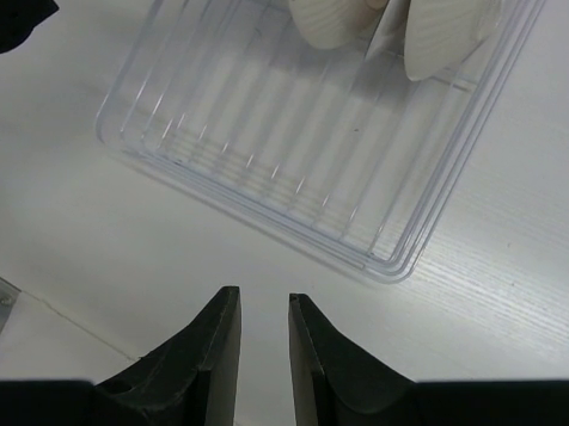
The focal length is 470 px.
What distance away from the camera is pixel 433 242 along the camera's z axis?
0.461m

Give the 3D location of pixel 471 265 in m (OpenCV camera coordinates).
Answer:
(0.178, 0.051, 0.451)

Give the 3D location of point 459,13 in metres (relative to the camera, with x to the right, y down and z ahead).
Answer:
(0.122, -0.139, 0.335)

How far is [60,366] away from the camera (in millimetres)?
514

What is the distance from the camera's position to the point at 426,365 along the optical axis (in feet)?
1.467

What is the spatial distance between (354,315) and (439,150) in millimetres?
184

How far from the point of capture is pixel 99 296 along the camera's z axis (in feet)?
1.707

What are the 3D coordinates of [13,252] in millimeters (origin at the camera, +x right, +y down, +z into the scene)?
(-325, 47, 549)

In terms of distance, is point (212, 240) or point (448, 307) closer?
point (448, 307)

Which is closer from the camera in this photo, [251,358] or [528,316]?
[528,316]

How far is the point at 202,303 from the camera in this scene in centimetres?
49.6

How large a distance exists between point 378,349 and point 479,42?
289 millimetres

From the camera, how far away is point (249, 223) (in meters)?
0.498

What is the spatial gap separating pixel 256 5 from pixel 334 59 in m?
0.112

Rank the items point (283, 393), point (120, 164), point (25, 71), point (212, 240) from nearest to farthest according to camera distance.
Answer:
point (283, 393)
point (212, 240)
point (120, 164)
point (25, 71)

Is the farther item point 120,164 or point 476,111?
point 120,164

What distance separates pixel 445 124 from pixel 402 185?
0.074 m

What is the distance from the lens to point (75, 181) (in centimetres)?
54.6

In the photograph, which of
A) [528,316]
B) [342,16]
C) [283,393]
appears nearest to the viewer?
[342,16]

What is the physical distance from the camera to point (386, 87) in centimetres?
49.0

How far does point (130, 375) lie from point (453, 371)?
1.393 feet

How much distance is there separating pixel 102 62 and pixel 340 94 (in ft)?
0.946

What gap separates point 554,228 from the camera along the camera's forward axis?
1.451 ft
